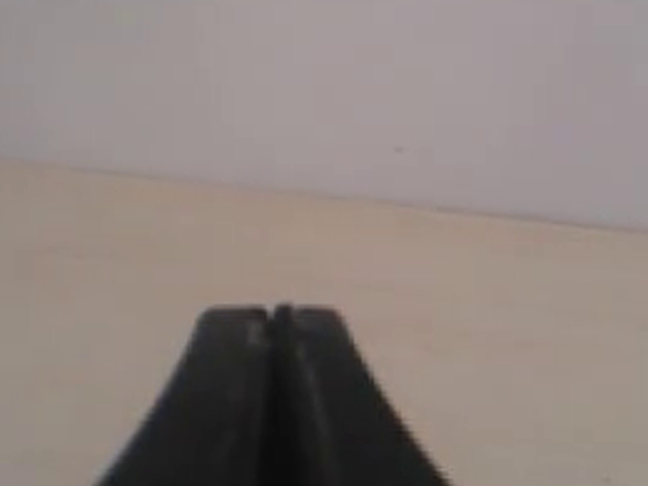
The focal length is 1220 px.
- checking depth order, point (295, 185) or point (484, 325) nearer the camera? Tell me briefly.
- Comparing point (295, 185) with point (484, 325), the nearer to the camera is point (484, 325).
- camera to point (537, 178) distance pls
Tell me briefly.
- Point (537, 178) appears at a camera distance of 70.2 cm.
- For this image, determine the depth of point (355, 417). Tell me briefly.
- Point (355, 417) appears at a camera distance of 9.7 cm.
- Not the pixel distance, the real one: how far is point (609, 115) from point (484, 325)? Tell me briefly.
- The segment joining point (609, 115) and point (484, 325) has a length of 15.1 cm.
